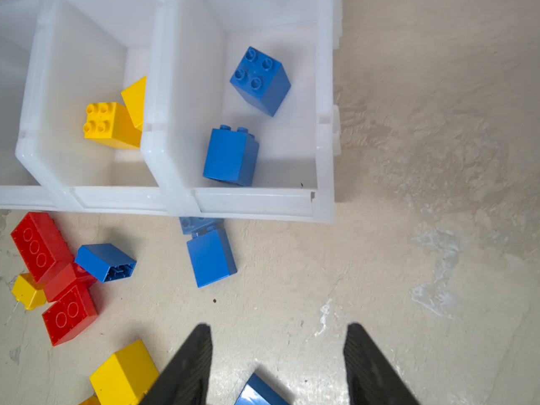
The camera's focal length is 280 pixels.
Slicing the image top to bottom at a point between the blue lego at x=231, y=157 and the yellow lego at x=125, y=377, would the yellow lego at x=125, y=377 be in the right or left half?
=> Left.
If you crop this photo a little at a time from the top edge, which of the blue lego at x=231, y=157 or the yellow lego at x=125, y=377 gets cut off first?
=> The blue lego.
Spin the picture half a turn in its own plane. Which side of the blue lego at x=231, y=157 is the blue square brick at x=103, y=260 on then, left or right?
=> Right.
